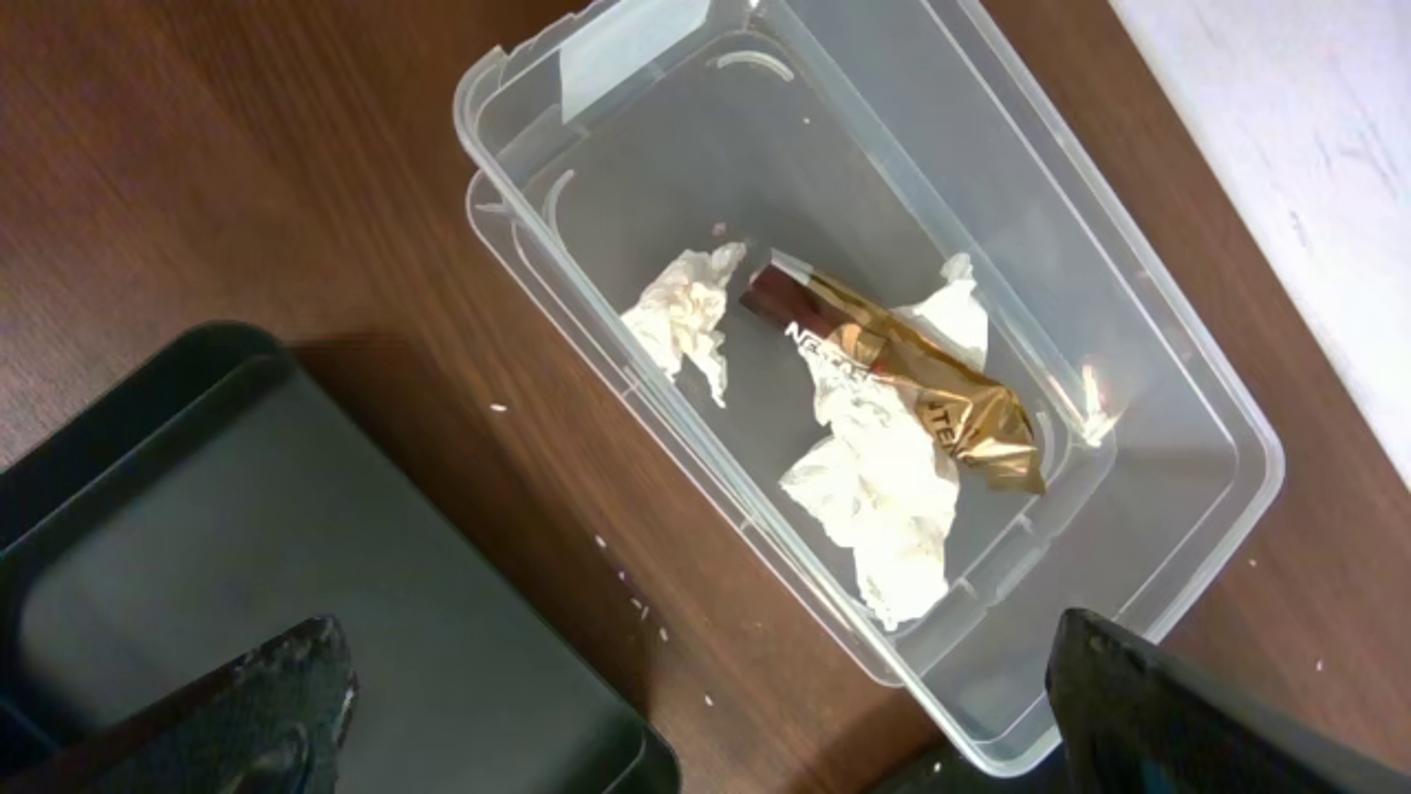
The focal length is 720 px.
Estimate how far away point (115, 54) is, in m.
0.298
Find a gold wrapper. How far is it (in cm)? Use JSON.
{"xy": [973, 415], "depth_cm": 33.1}
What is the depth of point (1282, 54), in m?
0.358
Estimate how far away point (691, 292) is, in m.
0.311
